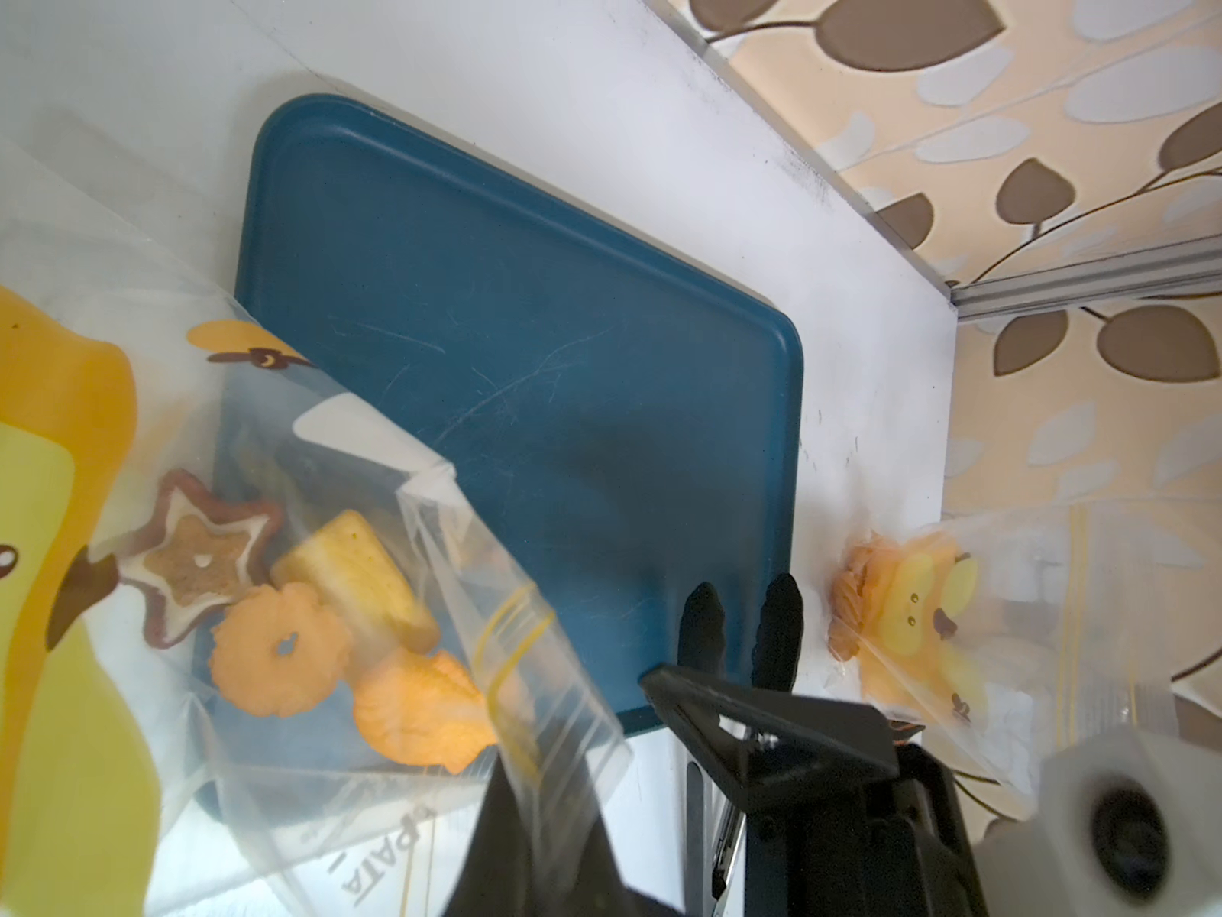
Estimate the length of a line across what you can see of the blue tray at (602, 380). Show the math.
Real size ≈ 38.4 cm
Edge pixels: (319, 95), (765, 587)
Size in pixels = sqrt((765 - 319)^2 + (587 - 95)^2) = 664 px
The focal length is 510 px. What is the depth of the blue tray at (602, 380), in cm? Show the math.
Depth = focal length * real size / size in pixels = 510 * 38.4 / 664 = 29.5 cm
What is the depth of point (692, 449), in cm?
33.5
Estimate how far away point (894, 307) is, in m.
0.518
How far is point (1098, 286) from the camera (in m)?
0.551
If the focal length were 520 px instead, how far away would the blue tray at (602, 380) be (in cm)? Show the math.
Depth = focal length * real size / size in pixels = 520 * 38.4 / 664 = 30.1 cm
